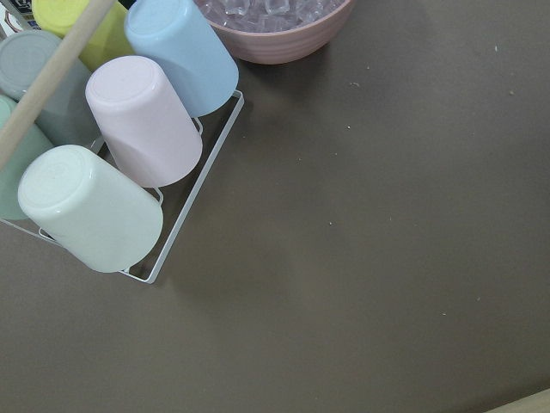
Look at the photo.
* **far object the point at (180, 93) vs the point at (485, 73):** point at (485, 73)
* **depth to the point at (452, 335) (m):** 0.362
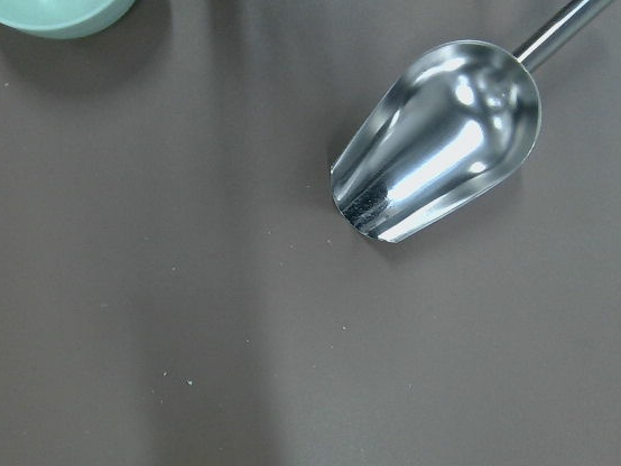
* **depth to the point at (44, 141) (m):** 0.381
